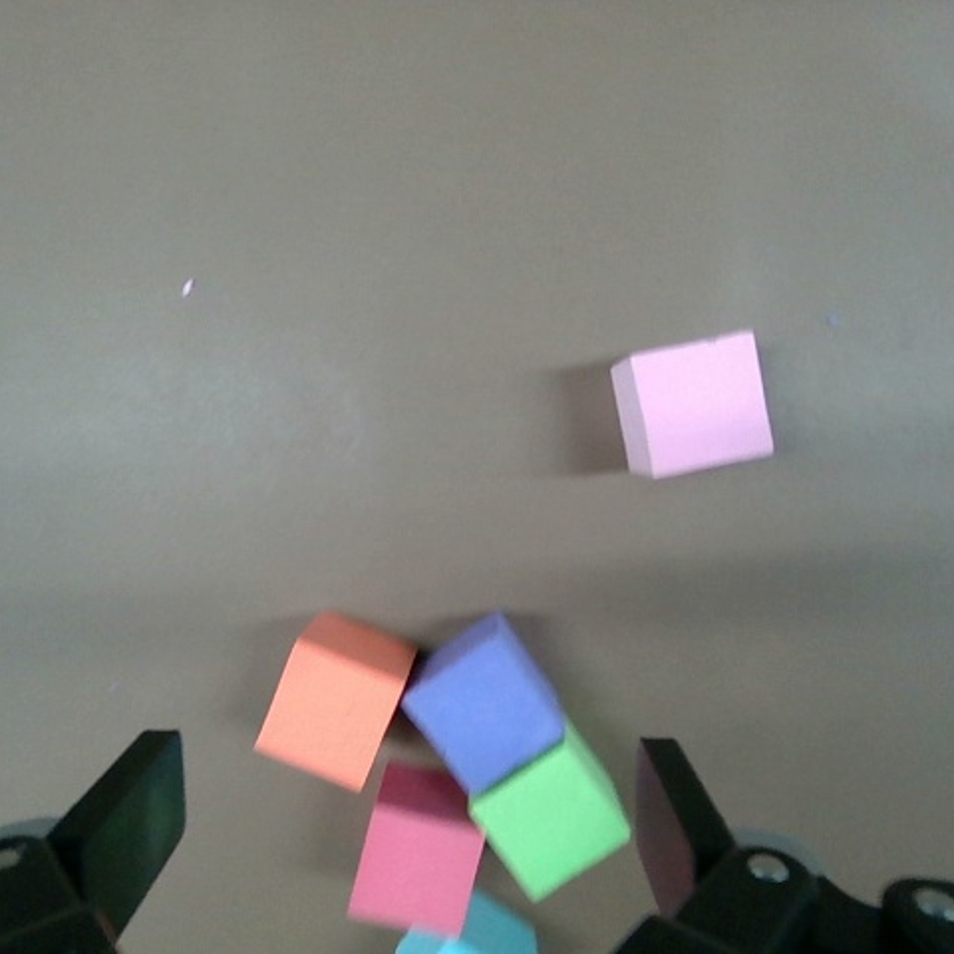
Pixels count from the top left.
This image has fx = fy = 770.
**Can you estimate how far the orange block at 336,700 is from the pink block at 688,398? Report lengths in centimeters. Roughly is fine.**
23 cm

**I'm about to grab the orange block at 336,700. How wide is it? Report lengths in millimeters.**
58 mm

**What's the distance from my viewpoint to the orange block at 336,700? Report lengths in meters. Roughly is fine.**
0.39 m

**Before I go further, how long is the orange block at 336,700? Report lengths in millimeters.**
81 mm

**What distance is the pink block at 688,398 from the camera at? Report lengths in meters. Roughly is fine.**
0.37 m

